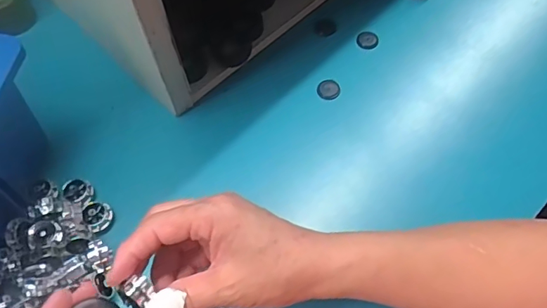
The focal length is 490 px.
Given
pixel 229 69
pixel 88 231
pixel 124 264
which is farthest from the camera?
pixel 229 69

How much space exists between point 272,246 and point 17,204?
21.5cm

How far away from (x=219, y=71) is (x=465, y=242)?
0.27 meters

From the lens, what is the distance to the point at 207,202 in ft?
0.99

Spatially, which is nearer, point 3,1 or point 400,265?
point 400,265

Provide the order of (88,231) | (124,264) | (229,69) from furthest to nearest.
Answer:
(229,69)
(88,231)
(124,264)

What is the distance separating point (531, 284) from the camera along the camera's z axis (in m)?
0.31

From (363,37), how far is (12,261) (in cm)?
38.0

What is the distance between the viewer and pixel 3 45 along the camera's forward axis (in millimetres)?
367

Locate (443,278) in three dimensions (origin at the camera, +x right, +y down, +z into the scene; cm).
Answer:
(10.8, 7.9, 31.3)

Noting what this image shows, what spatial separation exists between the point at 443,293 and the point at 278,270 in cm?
11.2

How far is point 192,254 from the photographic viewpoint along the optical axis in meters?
0.34

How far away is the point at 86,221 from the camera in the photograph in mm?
394

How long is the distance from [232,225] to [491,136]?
0.54 m

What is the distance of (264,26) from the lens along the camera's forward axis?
0.50m

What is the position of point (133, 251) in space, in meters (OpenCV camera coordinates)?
(-0.084, 0.059, 0.296)

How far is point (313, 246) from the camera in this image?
12.00 inches

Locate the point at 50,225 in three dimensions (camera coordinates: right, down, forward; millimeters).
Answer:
(-177, 57, 392)

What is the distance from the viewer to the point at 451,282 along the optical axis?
0.31 meters

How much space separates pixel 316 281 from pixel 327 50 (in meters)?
0.28

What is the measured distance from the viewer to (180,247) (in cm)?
33.9

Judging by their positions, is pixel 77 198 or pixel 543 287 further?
pixel 77 198

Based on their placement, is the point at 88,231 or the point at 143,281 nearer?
the point at 143,281
